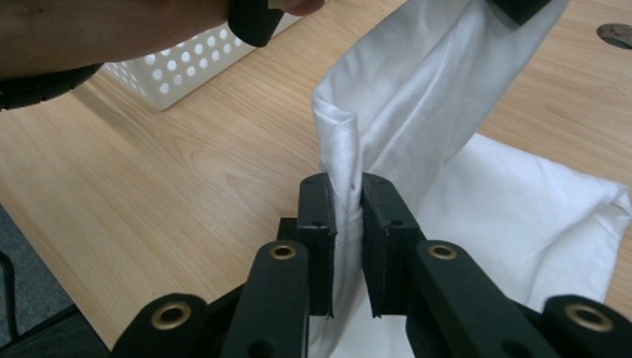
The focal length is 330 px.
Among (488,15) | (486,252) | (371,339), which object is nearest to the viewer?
(488,15)

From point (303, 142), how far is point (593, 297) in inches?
8.77

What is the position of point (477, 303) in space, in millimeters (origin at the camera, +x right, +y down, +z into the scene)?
(27, 21, 54)

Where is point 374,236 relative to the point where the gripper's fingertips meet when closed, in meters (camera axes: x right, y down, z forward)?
(0.006, 0.008, -0.030)

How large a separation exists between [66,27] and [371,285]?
12.8 cm

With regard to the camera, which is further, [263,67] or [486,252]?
[263,67]

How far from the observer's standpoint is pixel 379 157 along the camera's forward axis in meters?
0.14

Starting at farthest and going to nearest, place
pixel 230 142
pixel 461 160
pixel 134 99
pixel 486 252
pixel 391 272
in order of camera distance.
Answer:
1. pixel 134 99
2. pixel 230 142
3. pixel 461 160
4. pixel 486 252
5. pixel 391 272

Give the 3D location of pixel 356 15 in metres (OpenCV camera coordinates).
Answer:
(0.050, -0.195, 0.387)

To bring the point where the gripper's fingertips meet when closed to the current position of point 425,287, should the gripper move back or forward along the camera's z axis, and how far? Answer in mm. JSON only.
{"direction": "back", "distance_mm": 50}

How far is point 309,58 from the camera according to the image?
1.123ft

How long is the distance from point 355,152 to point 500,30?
101 millimetres

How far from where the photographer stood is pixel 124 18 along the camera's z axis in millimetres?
118

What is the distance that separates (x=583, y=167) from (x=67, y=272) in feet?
1.27

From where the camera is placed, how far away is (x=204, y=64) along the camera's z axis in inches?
12.20

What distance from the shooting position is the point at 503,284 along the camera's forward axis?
0.668 feet

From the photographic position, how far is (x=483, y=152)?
0.859 ft

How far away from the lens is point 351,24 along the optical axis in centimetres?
37.7

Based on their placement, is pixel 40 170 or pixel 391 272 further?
pixel 40 170

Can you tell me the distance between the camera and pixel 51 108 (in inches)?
12.44

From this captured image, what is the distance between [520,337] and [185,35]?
0.16 metres

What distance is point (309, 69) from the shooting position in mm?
333

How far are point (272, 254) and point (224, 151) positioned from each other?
0.22m

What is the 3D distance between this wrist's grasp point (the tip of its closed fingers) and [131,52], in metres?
0.10

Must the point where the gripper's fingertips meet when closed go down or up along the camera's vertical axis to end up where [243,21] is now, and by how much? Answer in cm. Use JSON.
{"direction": "up", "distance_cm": 8.4}

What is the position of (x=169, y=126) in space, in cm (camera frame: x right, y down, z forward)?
(-13.3, -4.8, 29.5)

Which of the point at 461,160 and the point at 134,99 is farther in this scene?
the point at 134,99
